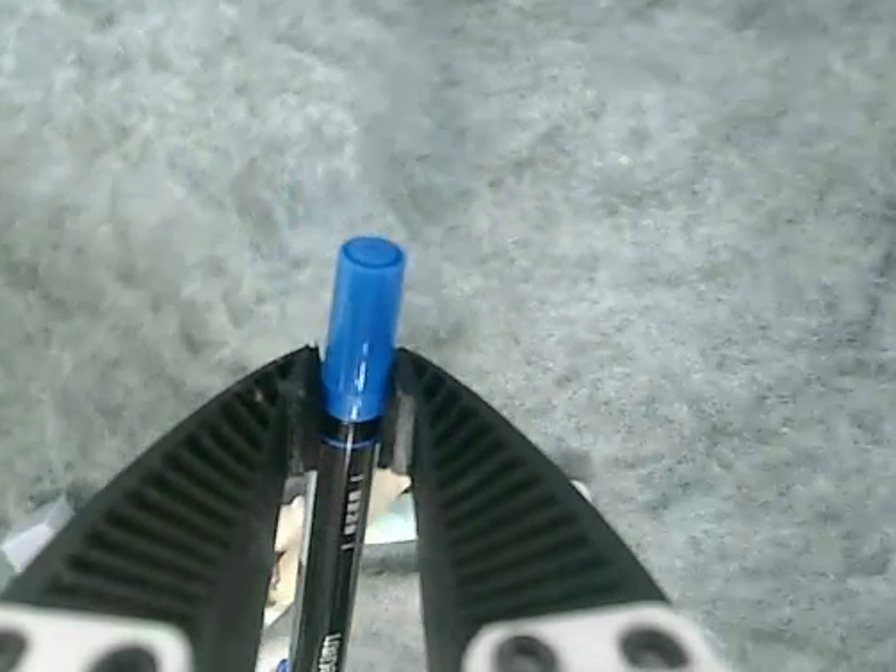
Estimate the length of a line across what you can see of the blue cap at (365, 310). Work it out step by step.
Actual span ≈ 2.9 cm
Edges: (350, 423), (375, 238)
Span in pixels = √((375 - 350)² + (423 - 238)²) = 187 px
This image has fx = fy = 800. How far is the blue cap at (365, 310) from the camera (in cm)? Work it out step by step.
Depth = focal length × actual span / span in pixels = 800 × 2.9 / 187 = 12.4 cm
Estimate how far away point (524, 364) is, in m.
0.207
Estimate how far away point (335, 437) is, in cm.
12.6
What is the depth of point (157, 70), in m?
0.193
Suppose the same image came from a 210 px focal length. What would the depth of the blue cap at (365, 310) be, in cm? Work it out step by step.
Depth = focal length × actual span / span in pixels = 210 × 2.9 / 187 = 3.3 cm
